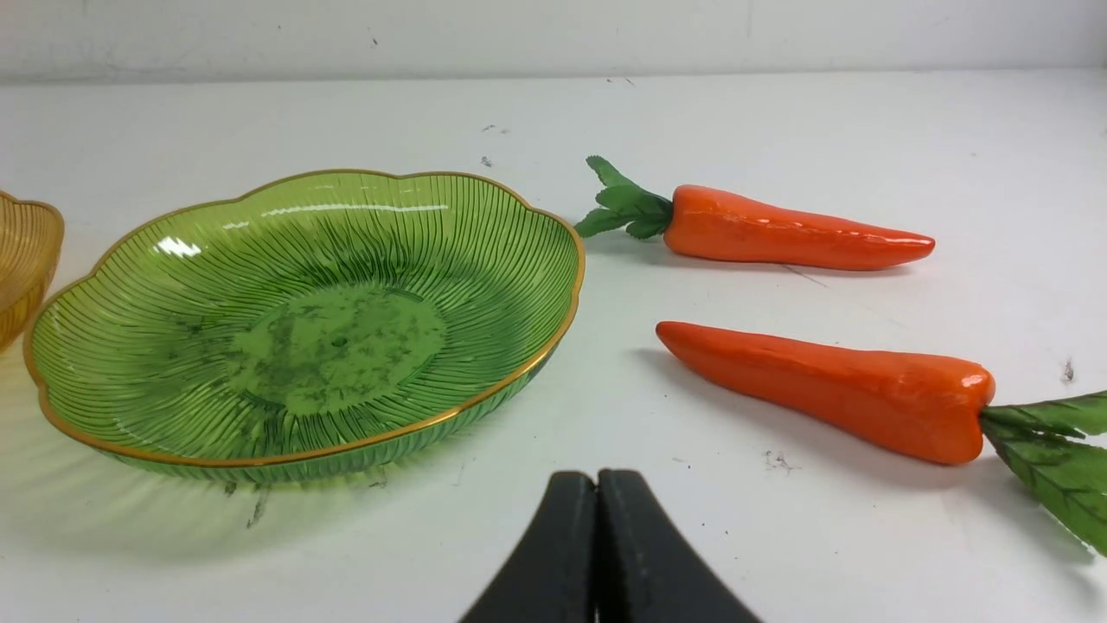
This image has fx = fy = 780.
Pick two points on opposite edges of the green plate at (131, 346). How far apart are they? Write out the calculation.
Physical size ≈ 22.8 cm
Edges: (40, 400), (583, 258)
Size in pixels = √((583 - 40)² + (400 - 258)²) = 561 px
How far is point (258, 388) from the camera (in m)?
0.360
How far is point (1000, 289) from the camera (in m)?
0.422
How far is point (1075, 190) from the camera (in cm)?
51.6
